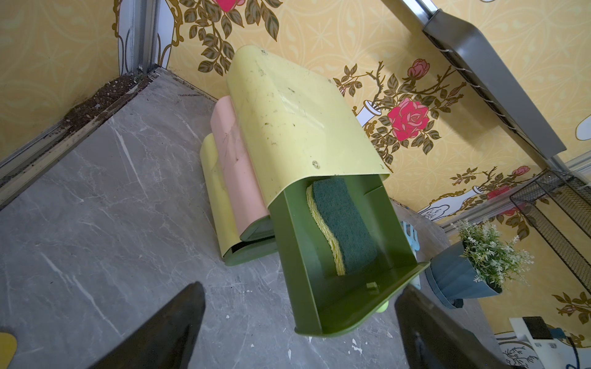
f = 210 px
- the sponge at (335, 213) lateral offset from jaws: right: 4.9cm
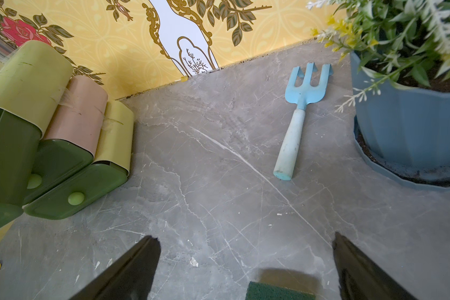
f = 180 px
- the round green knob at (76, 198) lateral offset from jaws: left: 33.1cm
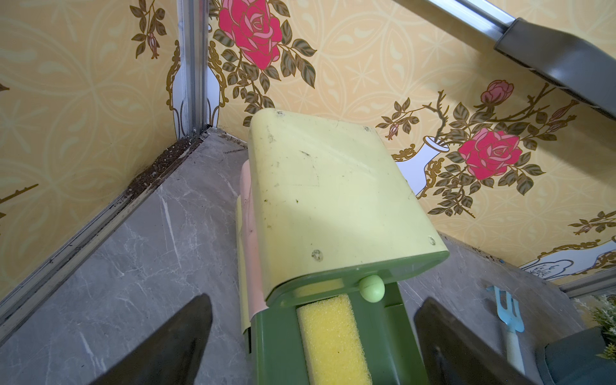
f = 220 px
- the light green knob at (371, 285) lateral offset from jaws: right: 5.7cm
